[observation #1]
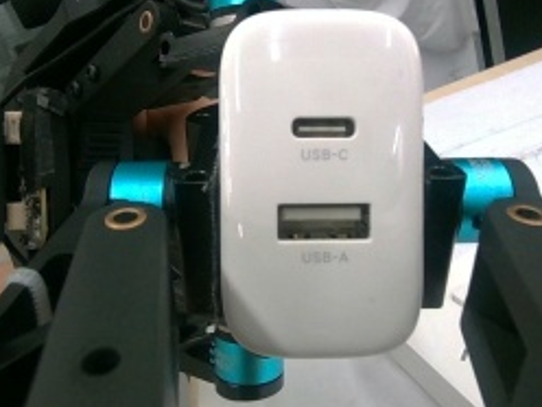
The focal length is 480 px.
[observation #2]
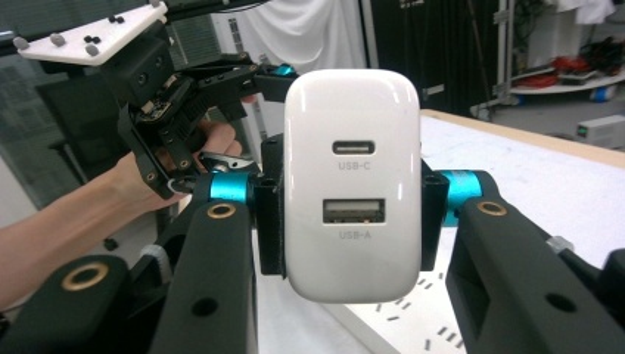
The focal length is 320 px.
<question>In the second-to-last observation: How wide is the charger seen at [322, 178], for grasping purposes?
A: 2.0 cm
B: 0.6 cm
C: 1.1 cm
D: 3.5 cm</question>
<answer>D</answer>
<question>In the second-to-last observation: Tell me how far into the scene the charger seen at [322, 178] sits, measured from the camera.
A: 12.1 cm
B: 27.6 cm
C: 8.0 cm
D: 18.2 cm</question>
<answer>C</answer>
